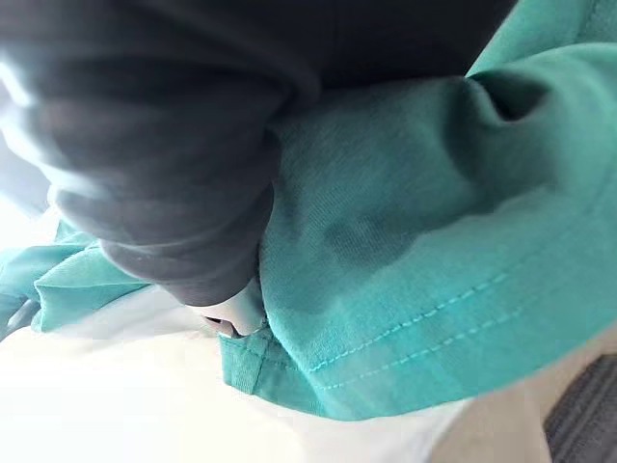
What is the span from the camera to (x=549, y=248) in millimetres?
63

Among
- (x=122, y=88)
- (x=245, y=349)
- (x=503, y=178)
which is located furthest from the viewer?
(x=245, y=349)

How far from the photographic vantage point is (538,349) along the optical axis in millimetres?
67

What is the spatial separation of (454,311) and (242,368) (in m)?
0.070

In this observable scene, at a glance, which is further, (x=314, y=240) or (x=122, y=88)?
(x=314, y=240)

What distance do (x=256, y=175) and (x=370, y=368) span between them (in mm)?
57

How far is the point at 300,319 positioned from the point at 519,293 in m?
0.054

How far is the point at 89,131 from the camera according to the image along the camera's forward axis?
43 millimetres

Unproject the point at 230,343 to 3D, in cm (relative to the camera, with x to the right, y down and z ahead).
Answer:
(-2.4, 3.5, 10.2)

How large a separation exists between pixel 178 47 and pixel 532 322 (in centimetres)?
8.7

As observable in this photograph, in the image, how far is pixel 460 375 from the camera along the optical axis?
7.1 cm

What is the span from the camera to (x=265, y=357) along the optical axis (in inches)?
3.99

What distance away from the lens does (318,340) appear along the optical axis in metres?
0.083

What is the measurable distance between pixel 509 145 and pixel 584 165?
0.015m

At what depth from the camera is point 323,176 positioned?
73 millimetres

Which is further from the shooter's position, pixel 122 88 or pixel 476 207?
pixel 476 207

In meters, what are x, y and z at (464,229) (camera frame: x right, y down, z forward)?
(0.038, -0.003, 0.067)

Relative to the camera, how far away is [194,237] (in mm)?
63

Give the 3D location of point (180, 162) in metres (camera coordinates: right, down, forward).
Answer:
(-0.021, -0.014, 0.052)

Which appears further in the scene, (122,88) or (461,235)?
(461,235)

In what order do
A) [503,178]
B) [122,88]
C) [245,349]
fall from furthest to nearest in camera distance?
[245,349] > [503,178] > [122,88]

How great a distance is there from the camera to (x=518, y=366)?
0.069 meters
